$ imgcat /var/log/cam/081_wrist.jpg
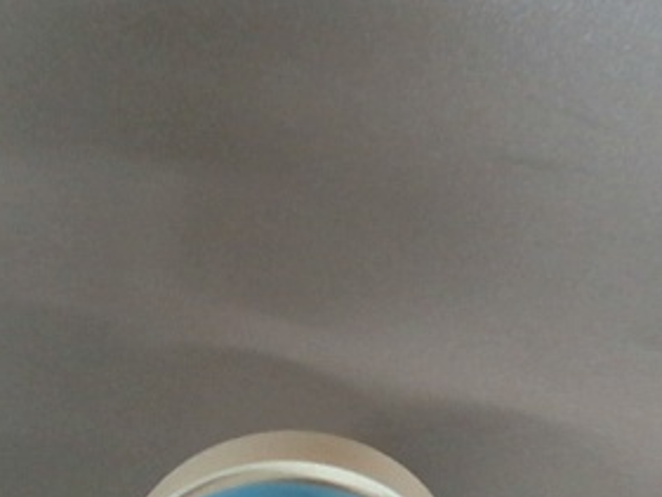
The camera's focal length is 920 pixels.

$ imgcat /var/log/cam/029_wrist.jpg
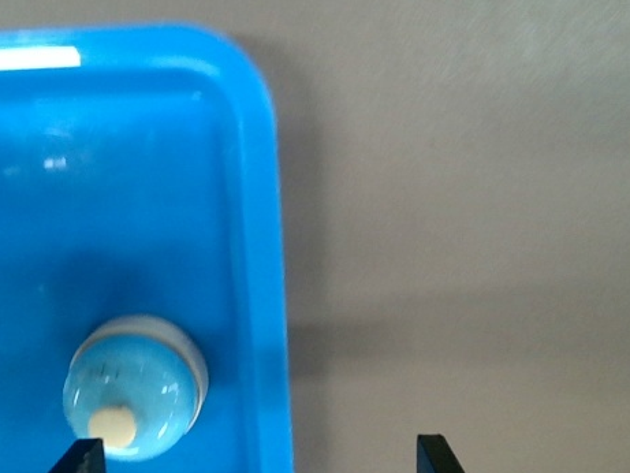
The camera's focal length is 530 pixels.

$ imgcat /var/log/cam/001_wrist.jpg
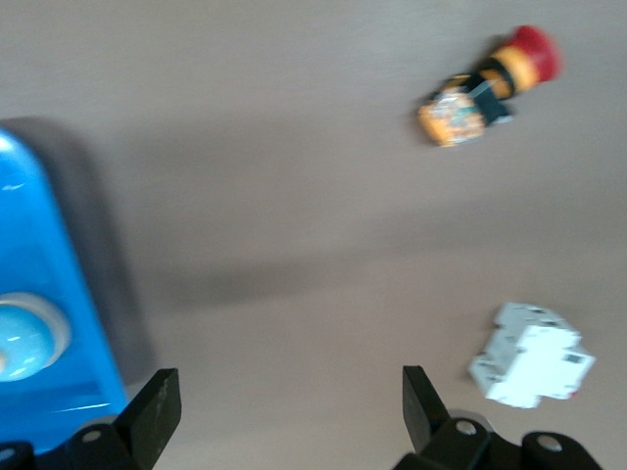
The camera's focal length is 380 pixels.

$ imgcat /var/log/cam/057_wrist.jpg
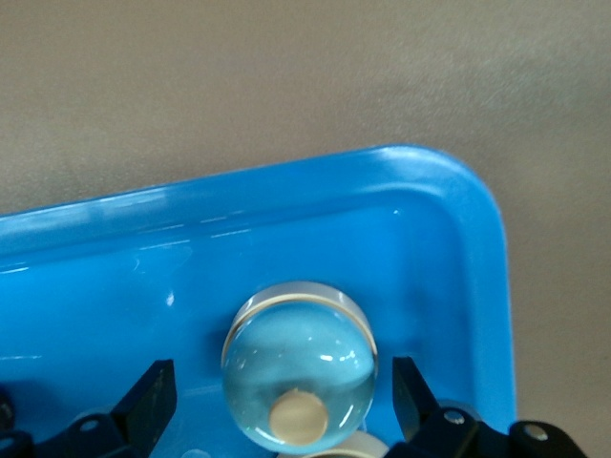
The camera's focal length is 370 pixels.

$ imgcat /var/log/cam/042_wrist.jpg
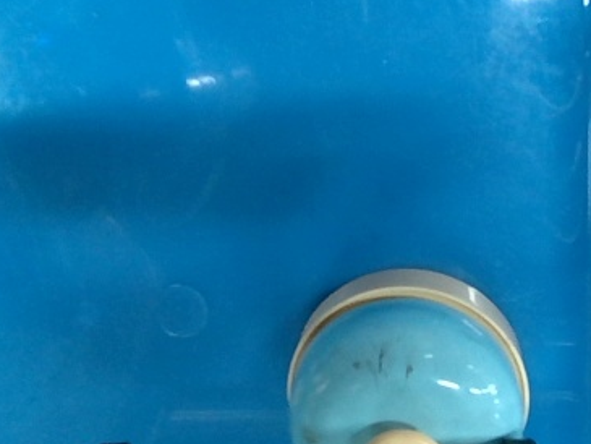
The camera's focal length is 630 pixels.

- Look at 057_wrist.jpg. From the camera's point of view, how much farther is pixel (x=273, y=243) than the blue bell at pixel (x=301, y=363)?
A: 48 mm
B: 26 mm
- B: 26 mm
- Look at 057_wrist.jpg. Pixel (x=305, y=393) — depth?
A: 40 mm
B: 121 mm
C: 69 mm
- B: 121 mm
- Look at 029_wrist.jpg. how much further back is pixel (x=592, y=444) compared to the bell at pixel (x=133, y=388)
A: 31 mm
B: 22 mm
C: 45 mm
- C: 45 mm
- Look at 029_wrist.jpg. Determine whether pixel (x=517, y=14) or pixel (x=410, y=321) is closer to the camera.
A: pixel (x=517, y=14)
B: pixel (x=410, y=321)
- A: pixel (x=517, y=14)
